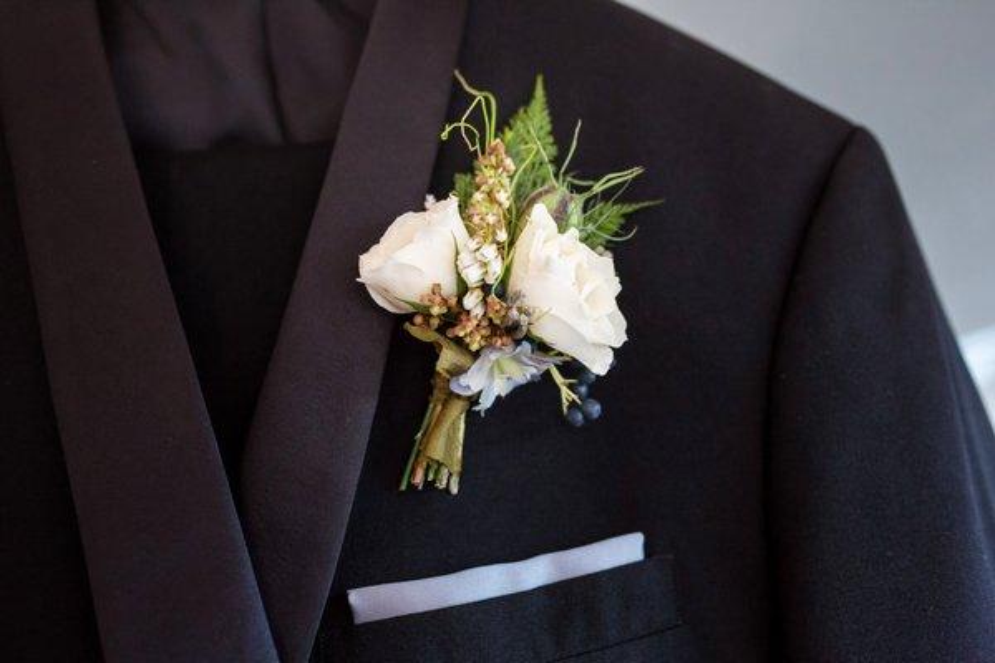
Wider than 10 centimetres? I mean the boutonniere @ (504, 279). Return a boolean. False
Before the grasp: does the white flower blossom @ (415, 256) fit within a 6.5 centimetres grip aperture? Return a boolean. True
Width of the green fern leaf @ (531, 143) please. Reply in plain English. The real-world width of the green fern leaf @ (531, 143) is close to 1.9 centimetres.
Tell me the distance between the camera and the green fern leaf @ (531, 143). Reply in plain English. The z-distance from the camera to the green fern leaf @ (531, 143) is 48.8 centimetres.
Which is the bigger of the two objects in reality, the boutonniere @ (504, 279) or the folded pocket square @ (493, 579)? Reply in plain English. Going by longest dimension, the larger of the boutonniere @ (504, 279) and the folded pocket square @ (493, 579) is the boutonniere.
